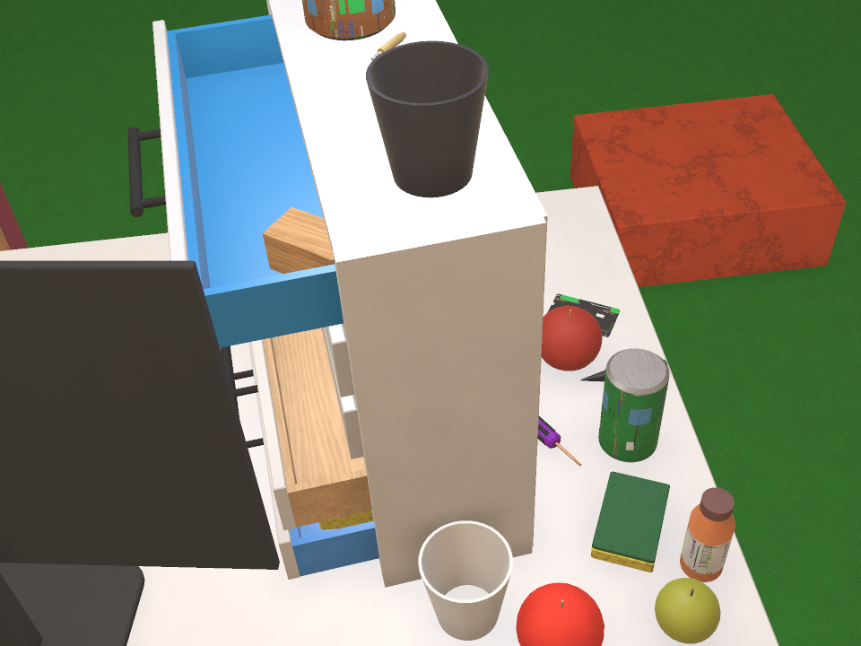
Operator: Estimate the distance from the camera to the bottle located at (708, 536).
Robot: Roughly 95.1 centimeters from the viewpoint.
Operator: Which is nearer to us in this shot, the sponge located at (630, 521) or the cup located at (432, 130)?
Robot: The cup sits closer.
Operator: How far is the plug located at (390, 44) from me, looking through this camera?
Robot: 91.3 centimeters from the camera.
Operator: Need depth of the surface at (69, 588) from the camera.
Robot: Roughly 102.3 centimeters from the viewpoint.
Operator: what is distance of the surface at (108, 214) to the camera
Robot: The camera is 280.6 centimeters from the surface at (108, 214).
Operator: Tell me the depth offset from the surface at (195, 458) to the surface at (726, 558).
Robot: Around 22.9 centimeters deeper.
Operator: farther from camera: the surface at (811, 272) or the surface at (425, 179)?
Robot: Looks like the surface at (811, 272).
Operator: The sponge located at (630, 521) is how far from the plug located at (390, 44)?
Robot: approx 53.3 centimeters
